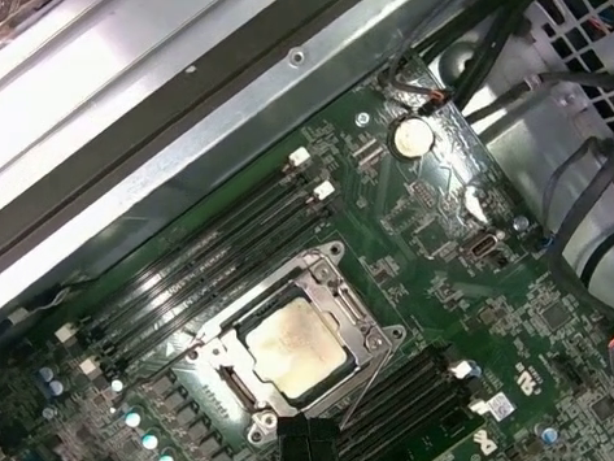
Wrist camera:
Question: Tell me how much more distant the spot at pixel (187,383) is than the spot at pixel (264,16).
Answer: It's 150 millimetres deeper.

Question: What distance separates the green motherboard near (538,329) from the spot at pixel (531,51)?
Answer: It's about 156 millimetres.

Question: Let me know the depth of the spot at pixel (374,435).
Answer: About 277 millimetres.

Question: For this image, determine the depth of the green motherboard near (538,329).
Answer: Somewhere near 285 millimetres.

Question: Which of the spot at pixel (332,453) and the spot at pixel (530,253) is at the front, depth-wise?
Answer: Going with the spot at pixel (332,453).

